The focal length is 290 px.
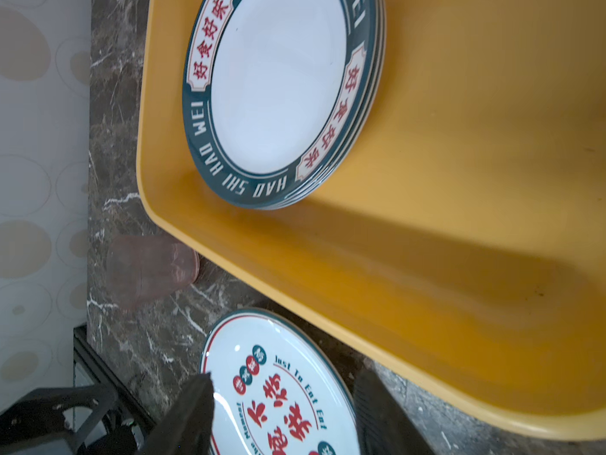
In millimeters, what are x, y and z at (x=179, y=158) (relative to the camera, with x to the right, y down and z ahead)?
(-131, -69, 296)

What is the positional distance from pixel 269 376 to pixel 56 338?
1.930 ft

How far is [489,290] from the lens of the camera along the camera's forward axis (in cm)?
17.7

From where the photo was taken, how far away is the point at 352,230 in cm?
22.3

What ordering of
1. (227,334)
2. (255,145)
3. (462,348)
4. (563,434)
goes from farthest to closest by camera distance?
(227,334) → (255,145) → (462,348) → (563,434)

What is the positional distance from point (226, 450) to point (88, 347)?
45.0cm

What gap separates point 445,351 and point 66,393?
302 mm

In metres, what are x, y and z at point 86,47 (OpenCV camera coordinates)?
(-0.431, -0.335, 0.541)

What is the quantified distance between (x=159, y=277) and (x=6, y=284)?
0.46 meters

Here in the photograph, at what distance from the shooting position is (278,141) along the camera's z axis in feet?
0.75

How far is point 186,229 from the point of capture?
24.2 centimetres

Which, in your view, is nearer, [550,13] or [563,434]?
[563,434]

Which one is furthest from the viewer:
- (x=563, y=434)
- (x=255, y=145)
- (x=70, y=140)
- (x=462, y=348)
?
(x=70, y=140)

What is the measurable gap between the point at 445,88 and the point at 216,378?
12.93 inches

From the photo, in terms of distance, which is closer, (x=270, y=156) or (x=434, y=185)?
(x=434, y=185)

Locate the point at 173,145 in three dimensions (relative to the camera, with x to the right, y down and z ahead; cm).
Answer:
(-13.4, -8.0, 28.9)

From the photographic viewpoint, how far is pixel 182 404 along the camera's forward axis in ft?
0.25

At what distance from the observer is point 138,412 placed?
1.465 feet

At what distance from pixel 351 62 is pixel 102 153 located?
0.49 m

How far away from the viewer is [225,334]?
0.972ft

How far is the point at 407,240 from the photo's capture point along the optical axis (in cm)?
20.2

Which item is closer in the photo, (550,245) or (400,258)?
(550,245)

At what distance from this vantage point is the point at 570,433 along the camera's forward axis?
108 mm
